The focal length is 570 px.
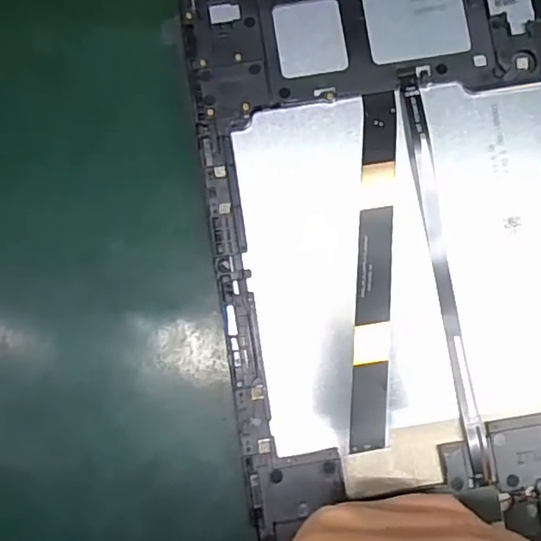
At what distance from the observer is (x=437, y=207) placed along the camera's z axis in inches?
8.67

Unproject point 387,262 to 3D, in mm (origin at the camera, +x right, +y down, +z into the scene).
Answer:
(47, -3, 223)

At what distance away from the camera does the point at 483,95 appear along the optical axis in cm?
22.8

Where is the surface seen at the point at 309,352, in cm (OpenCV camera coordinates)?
(1.6, 3.2, 22.3)

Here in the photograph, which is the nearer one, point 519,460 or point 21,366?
point 519,460

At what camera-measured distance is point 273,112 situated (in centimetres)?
23.5

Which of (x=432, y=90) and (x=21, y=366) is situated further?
(x=21, y=366)

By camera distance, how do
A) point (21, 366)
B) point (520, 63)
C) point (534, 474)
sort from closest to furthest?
1. point (534, 474)
2. point (520, 63)
3. point (21, 366)

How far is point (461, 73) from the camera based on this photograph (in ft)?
0.754

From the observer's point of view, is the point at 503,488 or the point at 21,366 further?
the point at 21,366

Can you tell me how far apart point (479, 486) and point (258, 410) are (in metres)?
0.088

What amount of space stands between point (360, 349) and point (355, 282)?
0.086ft

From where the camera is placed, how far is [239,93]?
0.237 meters

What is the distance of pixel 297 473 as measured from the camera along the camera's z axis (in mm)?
213

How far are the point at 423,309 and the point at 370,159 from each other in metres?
0.064

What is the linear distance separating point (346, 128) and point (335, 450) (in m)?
0.127

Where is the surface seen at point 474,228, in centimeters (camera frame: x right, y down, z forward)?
(8.1, -1.6, 22.1)

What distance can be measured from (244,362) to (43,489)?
0.349 feet

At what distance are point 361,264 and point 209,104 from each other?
0.089 m

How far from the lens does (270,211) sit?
231 mm

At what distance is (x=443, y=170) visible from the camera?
0.222 metres

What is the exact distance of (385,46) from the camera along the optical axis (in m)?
0.235

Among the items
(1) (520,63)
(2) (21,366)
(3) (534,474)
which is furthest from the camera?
(2) (21,366)
